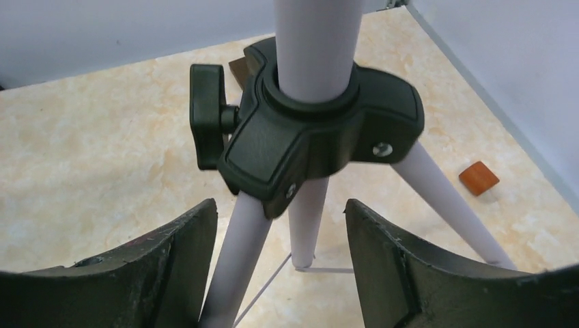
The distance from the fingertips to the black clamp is 75 millimetres.
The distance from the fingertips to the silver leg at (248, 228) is 60 millimetres.
